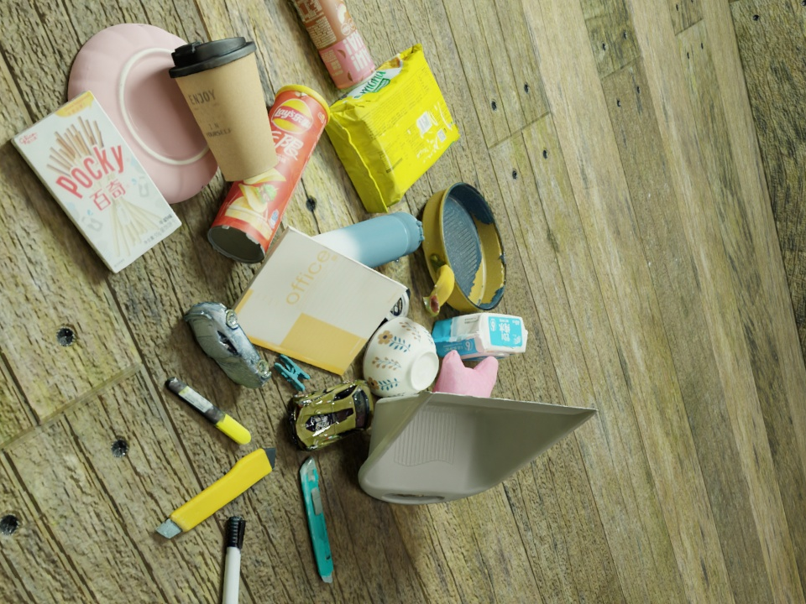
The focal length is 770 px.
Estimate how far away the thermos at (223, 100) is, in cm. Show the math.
Opposite edges: (209, 41), (237, 181)
Actual size parallel to the image plane ≈ 14.8 cm
Apparent size = √((237 - 209)² + (181 - 41)²) = 143 px
Depth = focal length × actual size / apparent size = 770 × 14.8 / 143 = 79.7 cm
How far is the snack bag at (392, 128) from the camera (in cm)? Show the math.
Opposite edges: (349, 91), (403, 196)
Actual size parallel to the image plane ≈ 16.5 cm
Apparent size = √((403 - 349)² + (196 - 91)²) = 118 px
Depth = focal length × actual size / apparent size = 770 × 16.5 / 118 = 107.7 cm
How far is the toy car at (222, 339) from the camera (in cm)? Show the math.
Opposite edges: (200, 302), (254, 388)
Actual size parallel to the image plane ≈ 11.1 cm
Apparent size = √((254 - 200)² + (388 - 302)²) = 102 px
Depth = focal length × actual size / apparent size = 770 × 11.1 / 102 = 83.8 cm
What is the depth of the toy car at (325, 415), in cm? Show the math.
Opposite edges: (287, 425), (373, 404)
Actual size parallel to the image plane ≈ 11.0 cm
Apparent size = √((373 - 287)² + (425 - 404)²) = 89 px
Depth = focal length × actual size / apparent size = 770 × 11.0 / 89 = 95.2 cm
